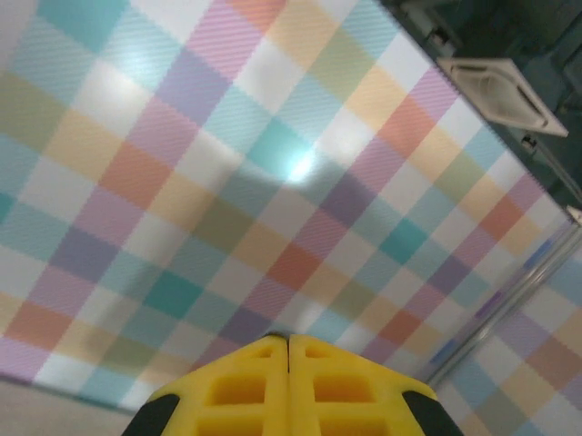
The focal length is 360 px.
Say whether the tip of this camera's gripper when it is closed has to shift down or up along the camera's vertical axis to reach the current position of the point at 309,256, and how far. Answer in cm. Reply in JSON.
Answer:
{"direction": "down", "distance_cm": 4.1}

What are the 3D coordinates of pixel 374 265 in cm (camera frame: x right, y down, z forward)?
(19.3, 10.2, 78.1)

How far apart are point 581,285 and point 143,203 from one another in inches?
38.33

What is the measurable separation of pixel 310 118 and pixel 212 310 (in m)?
0.425

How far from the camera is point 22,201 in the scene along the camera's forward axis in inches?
22.20

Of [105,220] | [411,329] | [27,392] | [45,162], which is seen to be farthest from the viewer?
[411,329]

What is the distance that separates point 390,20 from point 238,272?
52.4cm

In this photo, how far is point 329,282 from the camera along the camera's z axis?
77.1cm

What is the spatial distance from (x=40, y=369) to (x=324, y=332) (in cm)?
58.6

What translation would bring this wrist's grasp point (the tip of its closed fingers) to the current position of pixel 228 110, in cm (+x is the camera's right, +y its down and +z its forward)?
(-9.4, -21.3, 48.9)

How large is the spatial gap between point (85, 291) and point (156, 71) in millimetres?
411

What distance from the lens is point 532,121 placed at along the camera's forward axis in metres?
3.189

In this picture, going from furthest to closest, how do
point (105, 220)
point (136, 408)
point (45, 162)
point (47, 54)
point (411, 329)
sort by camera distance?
1. point (411, 329)
2. point (136, 408)
3. point (105, 220)
4. point (45, 162)
5. point (47, 54)

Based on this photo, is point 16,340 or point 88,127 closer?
point 88,127

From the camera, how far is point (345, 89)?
24.06 inches

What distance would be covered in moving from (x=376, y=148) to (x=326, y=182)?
11.4 cm

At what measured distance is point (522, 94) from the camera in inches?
115.31

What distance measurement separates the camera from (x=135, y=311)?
69.0 centimetres

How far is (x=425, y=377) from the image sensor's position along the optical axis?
3.169 feet

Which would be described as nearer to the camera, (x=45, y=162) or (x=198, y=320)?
(x=45, y=162)

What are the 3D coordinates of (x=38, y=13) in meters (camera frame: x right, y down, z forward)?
(-0.332, -0.277, 0.475)

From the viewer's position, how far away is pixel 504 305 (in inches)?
35.82

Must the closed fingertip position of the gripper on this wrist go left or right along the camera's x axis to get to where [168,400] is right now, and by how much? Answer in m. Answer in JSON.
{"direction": "left", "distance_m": 0.022}

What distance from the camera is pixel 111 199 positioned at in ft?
1.954

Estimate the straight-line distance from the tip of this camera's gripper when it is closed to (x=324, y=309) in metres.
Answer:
0.730

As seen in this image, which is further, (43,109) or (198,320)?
(198,320)

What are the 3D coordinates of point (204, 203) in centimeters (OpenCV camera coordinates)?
(-14.5, -2.7, 63.6)
